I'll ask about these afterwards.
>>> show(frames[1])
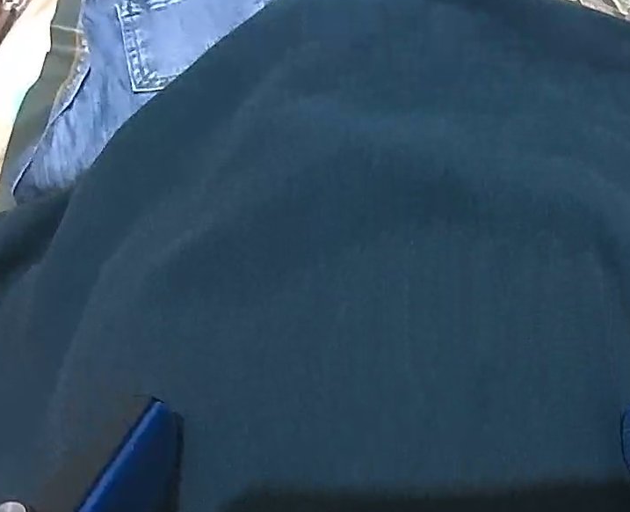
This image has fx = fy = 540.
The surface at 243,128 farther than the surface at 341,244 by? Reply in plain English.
The surface at 243,128 is farther by 3.4 centimeters.
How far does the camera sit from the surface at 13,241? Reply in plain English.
It's roughly 22.5 centimeters from the lens.
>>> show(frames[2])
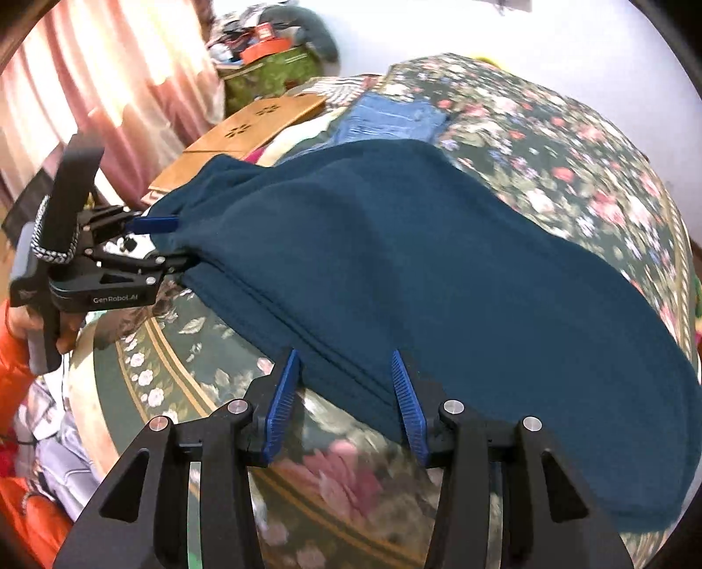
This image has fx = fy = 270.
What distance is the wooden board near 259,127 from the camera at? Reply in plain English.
It's roughly 60.9 centimeters from the lens.
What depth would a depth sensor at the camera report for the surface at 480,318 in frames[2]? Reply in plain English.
14.1 centimeters or so.
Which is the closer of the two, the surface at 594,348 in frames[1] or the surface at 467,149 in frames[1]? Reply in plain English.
Looks like the surface at 594,348 in frames[1].
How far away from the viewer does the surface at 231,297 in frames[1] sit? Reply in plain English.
Around 13.9 centimeters.
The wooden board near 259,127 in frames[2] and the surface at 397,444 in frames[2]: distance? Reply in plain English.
About 75.8 centimeters.
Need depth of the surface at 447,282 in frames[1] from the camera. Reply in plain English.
It's 12.8 centimeters away.
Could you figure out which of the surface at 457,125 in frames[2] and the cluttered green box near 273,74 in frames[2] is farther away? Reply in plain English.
That's the cluttered green box near 273,74 in frames[2].
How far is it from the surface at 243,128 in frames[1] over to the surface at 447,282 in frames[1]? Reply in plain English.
roughly 8.7 centimeters
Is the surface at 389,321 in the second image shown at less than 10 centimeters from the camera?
No.
